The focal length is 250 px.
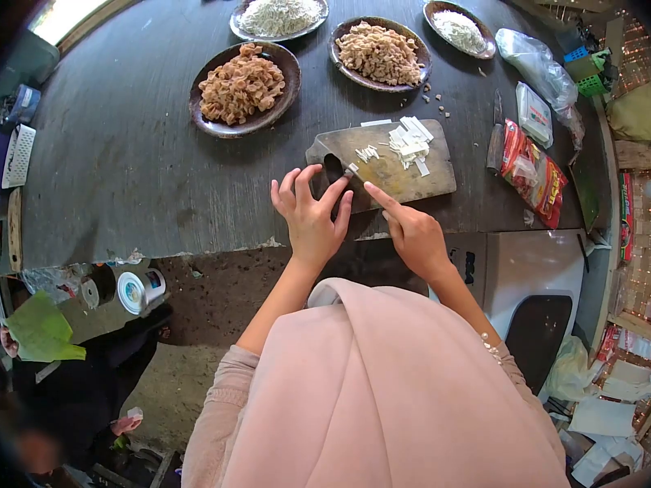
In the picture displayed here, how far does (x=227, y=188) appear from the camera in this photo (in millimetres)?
368

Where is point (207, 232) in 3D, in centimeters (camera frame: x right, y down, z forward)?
(-19.2, -1.9, 37.3)

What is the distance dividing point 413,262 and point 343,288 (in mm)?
127

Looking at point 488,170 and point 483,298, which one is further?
point 483,298

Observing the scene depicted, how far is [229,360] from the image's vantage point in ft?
1.056

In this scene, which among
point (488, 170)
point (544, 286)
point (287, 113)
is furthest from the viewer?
point (544, 286)

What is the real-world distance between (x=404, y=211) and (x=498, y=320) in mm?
476

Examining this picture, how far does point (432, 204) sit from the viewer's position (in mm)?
395

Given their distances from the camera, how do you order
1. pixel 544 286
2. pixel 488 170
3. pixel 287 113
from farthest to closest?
pixel 544 286 → pixel 488 170 → pixel 287 113

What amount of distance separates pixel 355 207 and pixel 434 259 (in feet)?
0.451

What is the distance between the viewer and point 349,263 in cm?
63.8

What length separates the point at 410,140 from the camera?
1.185 feet

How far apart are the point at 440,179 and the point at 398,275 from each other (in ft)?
0.884

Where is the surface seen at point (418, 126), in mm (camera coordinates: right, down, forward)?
(150, -196, 360)

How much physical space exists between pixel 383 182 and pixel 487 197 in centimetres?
22.6

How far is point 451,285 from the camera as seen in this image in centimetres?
30.6

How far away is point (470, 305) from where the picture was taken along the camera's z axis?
0.308 metres

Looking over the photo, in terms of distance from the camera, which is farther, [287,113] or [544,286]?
[544,286]

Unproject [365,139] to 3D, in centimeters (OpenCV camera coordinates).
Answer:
(5.9, -16.3, 35.9)

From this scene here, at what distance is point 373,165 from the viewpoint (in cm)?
36.4

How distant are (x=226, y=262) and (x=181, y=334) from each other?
0.608m

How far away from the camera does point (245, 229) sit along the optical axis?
0.377m
